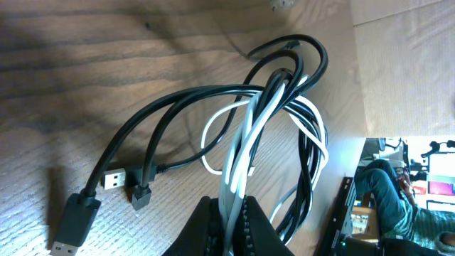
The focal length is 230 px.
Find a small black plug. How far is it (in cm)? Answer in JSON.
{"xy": [143, 192], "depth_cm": 15.7}
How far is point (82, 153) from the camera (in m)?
0.14
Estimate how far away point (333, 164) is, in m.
0.53
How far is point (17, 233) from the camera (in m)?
0.12
